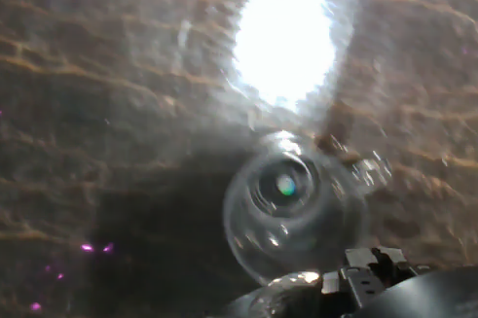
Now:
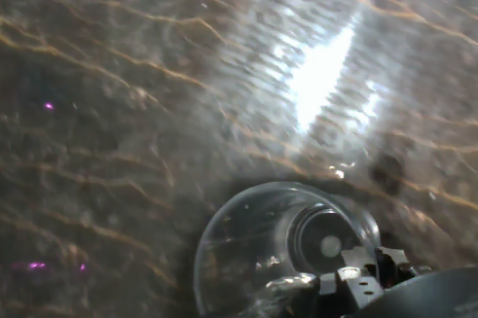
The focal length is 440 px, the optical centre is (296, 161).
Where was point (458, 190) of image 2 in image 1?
[465, 153]
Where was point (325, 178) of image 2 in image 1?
[345, 158]
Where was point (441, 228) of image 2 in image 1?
[453, 186]
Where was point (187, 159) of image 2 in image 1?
[219, 157]
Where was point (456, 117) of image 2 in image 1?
[455, 87]
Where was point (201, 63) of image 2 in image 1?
[219, 65]
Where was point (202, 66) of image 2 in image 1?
[221, 68]
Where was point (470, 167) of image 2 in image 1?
[474, 131]
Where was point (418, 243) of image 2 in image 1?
[436, 207]
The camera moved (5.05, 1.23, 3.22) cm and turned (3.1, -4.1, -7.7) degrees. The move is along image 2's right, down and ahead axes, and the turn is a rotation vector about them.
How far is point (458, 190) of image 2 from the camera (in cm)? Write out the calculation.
Match in image 1: (465, 153)
Lens distortion: small
Without the rotation = (465, 153) rotated by (-3.1, 4.1, 7.7) degrees = (500, 203)
Shift in x = 500 − 458 = 42 px
Pixels from centre = 500 − 296 = 204 px
Depth = (focal length × move right − pixels from centre × move ahead) ÷ shift = (440 × 5.05 − 204 × 3.22) ÷ 42 = (2222 − 656.88) ÷ 42 = 1565.12 ÷ 42 = 37.3 cm
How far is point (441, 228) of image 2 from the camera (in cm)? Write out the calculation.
Match in image 1: (453, 186)
Lens distortion: small
Without the rotation = (453, 186) rotated by (-3.1, 4.1, 7.7) degrees = (484, 235)
Shift in x = 484 − 441 = 43 px
Pixels from centre = 484 − 296 = 188 px
Depth = (focal length × move right − pixels from centre × move ahead) ÷ shift = (440 × 5.05 − 188 × 3.22) ÷ 43 = (2222 − 605.36) ÷ 43 = 1616.64 ÷ 43 = 37.6 cm
